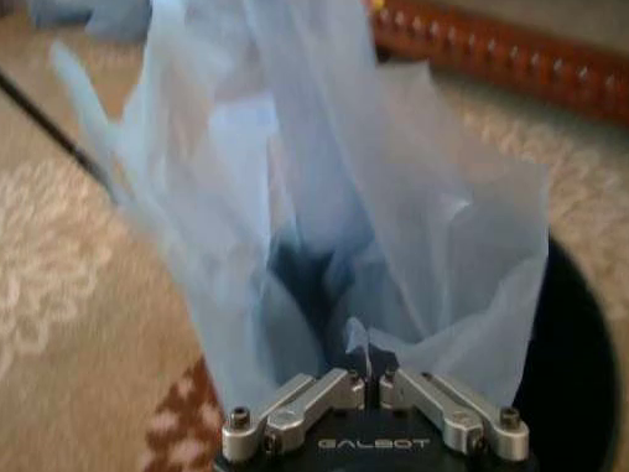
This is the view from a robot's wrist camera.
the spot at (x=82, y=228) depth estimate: 72.5 cm
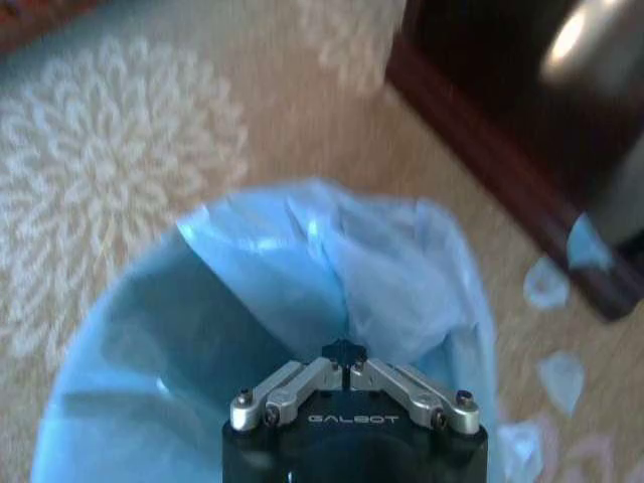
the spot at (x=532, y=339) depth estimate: 44.0 cm
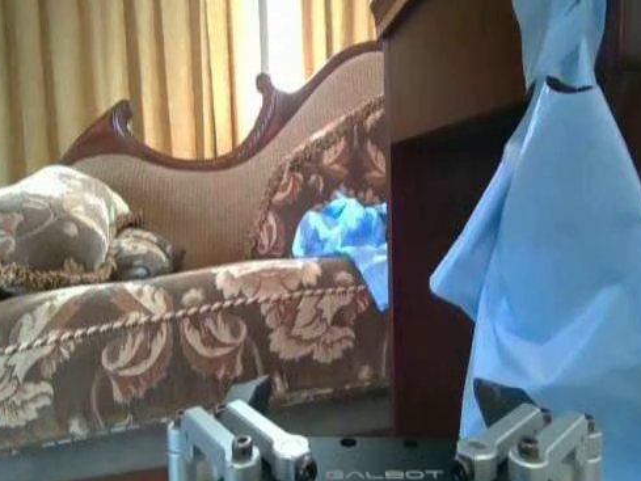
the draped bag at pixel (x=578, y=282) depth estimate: 26.6 cm
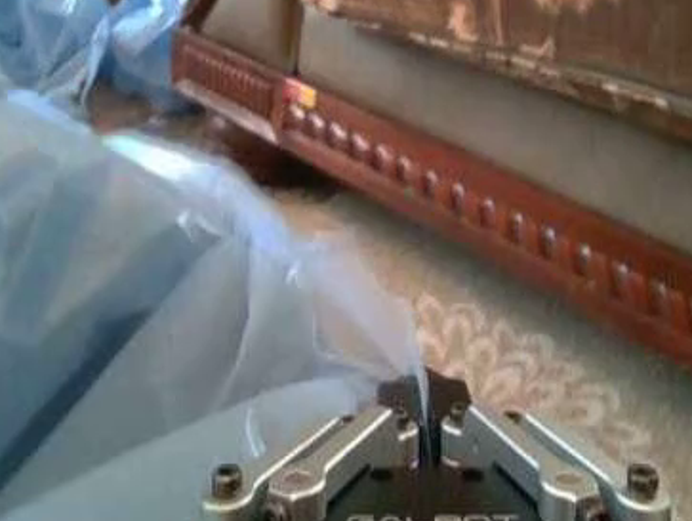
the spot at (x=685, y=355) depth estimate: 59.8 cm
